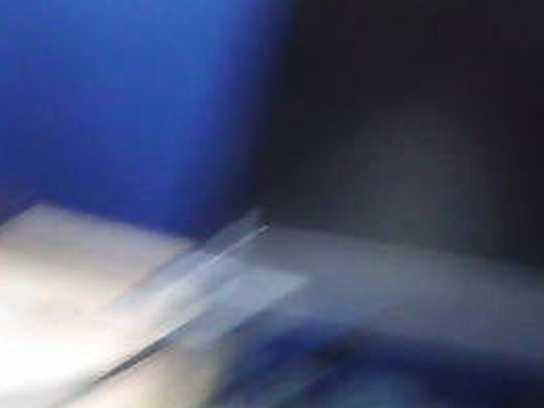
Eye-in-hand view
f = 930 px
The spot at pixel (322, 266) sits 45.5 cm from the camera.
The spot at pixel (314, 93) sits 43.1 cm from the camera.
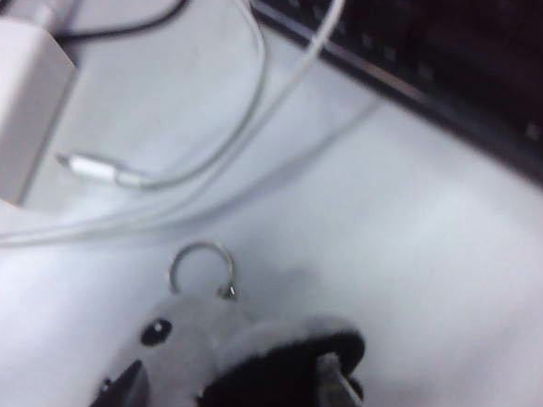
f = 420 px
The spot at pixel (309, 311) sits 15.8 cm from the camera.
The spot at pixel (270, 235) sits 16.7 cm from the camera.
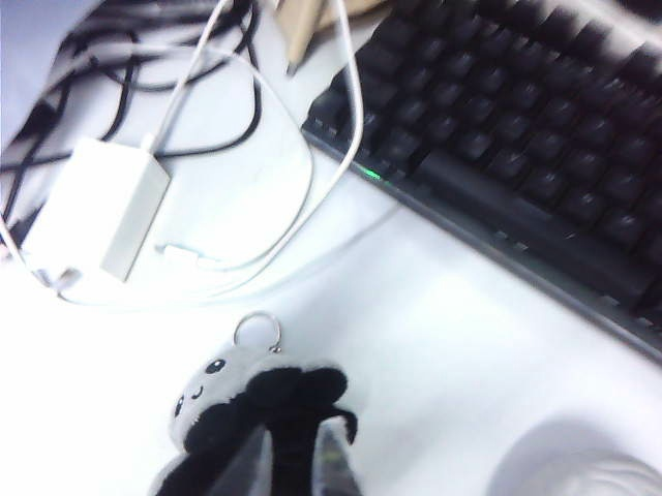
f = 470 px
The spot at pixel (477, 353) sits 23.2 cm from the camera.
The spot at pixel (10, 51) sits 25.5 cm from the camera.
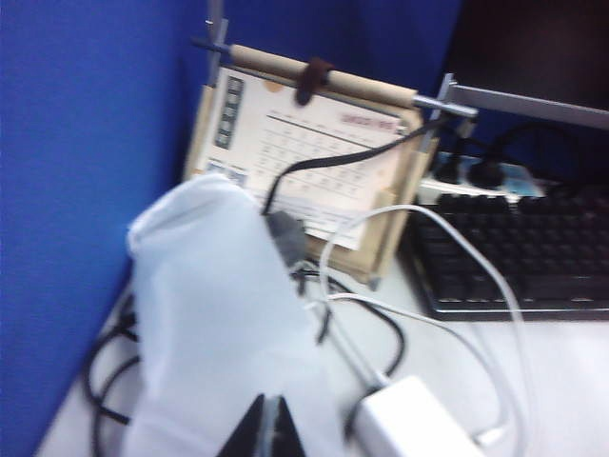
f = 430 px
The spot at pixel (582, 380) sits 32.4 cm from the camera.
The spot at pixel (97, 243) sits 27.6 cm from the camera.
